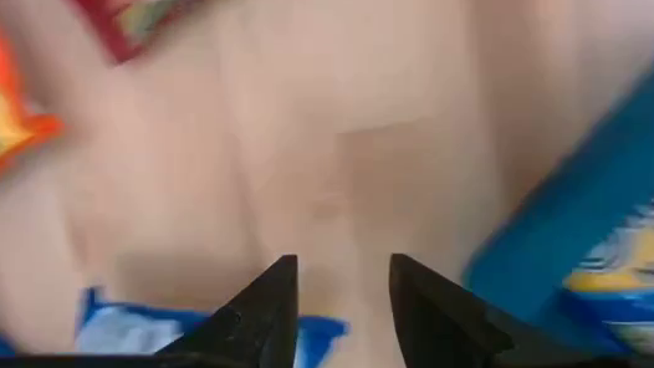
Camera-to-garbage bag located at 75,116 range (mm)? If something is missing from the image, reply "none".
none

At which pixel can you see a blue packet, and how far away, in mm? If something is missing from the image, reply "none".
127,328, 167 mm

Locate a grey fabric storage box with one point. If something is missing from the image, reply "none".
none

